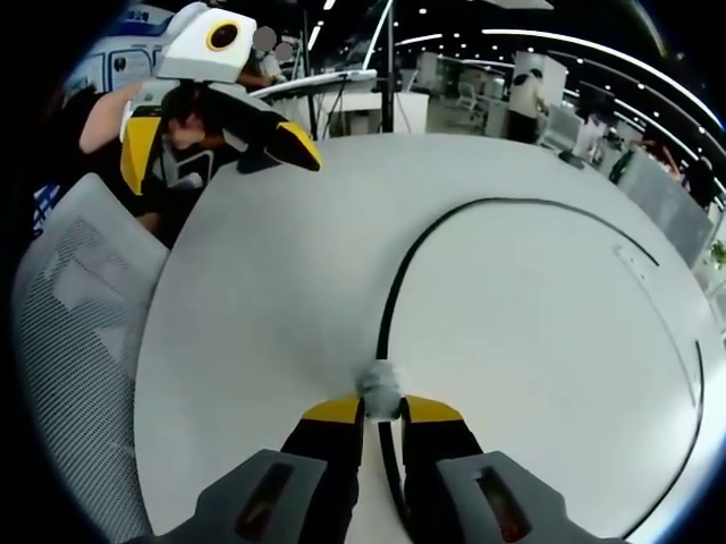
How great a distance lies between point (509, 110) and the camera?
7.427ft

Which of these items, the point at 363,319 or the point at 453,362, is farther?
the point at 363,319

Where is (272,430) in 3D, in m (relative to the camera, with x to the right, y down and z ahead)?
(-0.057, 0.083, 0.109)

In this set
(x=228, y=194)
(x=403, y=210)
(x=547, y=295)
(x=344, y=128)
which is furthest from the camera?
(x=344, y=128)

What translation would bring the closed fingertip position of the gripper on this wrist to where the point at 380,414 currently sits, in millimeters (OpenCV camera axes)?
(-1, 0, -25)

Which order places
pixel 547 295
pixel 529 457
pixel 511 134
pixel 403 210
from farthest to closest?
pixel 511 134, pixel 403 210, pixel 547 295, pixel 529 457

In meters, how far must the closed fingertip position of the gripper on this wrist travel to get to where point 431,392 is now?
0.03

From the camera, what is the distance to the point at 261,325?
15.4 centimetres

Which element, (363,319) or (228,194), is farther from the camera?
(228,194)

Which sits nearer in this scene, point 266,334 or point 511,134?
point 266,334

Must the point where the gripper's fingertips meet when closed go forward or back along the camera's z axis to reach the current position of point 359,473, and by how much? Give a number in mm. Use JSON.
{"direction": "back", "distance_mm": 30}

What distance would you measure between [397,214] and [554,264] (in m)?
0.17

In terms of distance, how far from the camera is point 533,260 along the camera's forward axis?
0.20 metres

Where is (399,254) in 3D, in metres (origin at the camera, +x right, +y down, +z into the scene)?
(0.022, -0.024, 0.199)

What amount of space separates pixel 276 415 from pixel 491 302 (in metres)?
0.17

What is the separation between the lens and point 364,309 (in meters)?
0.16

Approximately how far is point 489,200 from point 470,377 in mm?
221

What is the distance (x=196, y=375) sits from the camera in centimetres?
12.6

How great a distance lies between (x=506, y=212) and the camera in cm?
24.9

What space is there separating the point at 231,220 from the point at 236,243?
0.05 meters

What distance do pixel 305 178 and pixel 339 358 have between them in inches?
10.33

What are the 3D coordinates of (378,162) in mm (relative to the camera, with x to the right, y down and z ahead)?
(8, -183, 334)

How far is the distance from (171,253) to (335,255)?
0.21 metres

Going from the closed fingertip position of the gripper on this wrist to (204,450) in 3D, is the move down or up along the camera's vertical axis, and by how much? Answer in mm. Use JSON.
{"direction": "down", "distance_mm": 41}

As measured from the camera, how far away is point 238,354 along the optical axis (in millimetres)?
139

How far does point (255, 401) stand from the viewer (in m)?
0.12

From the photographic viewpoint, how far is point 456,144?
0.42 m
